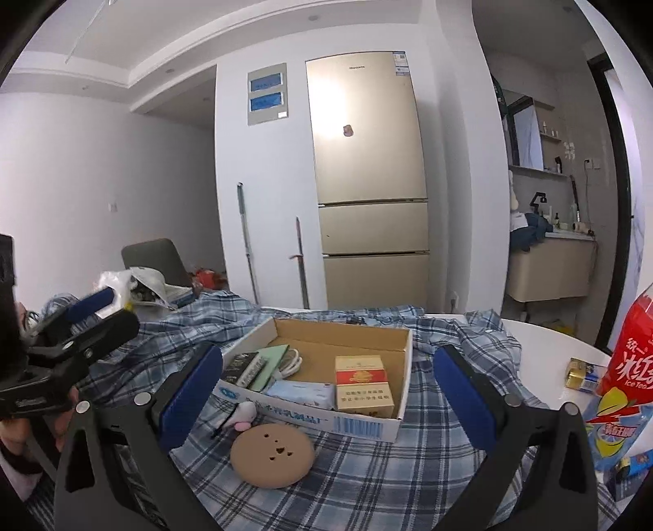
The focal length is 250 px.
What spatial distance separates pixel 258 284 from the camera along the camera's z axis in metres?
1.945

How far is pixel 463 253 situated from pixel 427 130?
87.8 centimetres

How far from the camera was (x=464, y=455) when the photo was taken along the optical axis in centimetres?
16.8

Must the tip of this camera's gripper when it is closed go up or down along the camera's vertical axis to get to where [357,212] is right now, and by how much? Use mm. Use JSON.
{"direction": "up", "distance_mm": 322}

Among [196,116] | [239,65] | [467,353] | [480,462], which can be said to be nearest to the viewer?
[480,462]

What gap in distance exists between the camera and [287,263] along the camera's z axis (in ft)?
6.061

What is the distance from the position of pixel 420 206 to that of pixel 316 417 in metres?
1.072

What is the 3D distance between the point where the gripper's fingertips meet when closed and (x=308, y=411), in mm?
143

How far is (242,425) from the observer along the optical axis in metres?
0.216

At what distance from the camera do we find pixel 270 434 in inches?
8.41

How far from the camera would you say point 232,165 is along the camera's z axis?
1.728 meters

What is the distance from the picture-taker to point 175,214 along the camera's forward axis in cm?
271.1

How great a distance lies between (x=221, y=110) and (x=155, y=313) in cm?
187.0

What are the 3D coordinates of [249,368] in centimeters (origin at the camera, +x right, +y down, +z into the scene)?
(-9.6, 12.1, 29.2)

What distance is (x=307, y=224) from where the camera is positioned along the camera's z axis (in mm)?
1736

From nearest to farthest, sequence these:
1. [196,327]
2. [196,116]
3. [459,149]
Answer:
1. [196,327]
2. [459,149]
3. [196,116]

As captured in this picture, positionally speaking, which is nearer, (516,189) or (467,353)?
(467,353)

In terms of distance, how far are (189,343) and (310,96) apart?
1208 millimetres

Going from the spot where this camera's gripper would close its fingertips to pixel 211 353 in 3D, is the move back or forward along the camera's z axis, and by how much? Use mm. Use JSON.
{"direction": "back", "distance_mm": 33}

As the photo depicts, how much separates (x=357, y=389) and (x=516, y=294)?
1444mm

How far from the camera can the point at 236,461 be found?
0.175 metres

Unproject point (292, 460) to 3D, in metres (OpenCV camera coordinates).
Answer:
(-0.030, 0.171, 0.181)

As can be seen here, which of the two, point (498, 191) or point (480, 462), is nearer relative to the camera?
point (480, 462)

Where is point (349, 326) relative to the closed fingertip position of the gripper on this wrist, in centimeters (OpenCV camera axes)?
(3.7, 5.0, 26.3)

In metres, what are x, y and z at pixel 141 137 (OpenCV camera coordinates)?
(-2.149, -1.577, 2.002)

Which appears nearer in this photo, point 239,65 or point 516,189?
point 516,189

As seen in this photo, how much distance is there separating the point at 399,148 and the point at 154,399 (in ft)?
3.989
